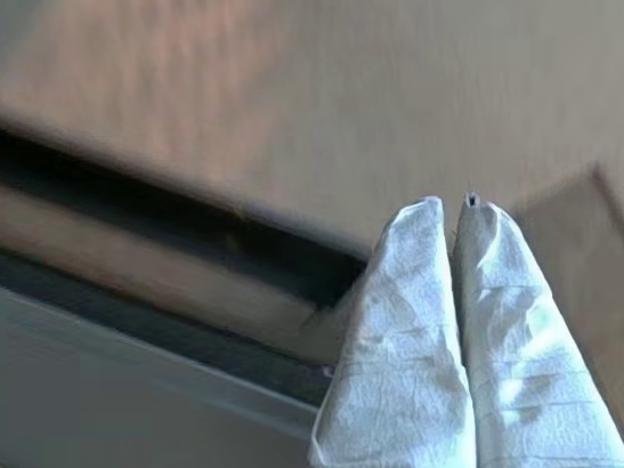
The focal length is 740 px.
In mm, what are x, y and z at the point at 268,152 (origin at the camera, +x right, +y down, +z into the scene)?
(-23, -45, 410)

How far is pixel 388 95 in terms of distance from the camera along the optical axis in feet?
1.310

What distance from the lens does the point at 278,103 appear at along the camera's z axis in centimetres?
40.7

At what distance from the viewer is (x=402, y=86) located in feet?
1.305

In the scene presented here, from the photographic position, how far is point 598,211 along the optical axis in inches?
15.52

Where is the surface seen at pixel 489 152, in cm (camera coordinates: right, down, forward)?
(9.7, -4.4, 39.5)

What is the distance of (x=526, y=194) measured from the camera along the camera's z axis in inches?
15.50

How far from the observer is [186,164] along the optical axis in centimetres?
41.6

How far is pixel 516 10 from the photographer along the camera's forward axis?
1.270 feet

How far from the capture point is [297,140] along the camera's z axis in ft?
1.336

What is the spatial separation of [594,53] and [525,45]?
0.037 metres

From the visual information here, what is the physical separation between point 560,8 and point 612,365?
0.199 m

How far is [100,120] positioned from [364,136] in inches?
5.76

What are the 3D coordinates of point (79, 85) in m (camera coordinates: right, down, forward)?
(-0.127, -0.082, 0.420)

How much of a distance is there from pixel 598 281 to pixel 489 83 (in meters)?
0.125

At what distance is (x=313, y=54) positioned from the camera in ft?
1.321

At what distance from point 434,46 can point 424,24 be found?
0.041ft

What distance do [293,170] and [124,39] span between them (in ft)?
0.382
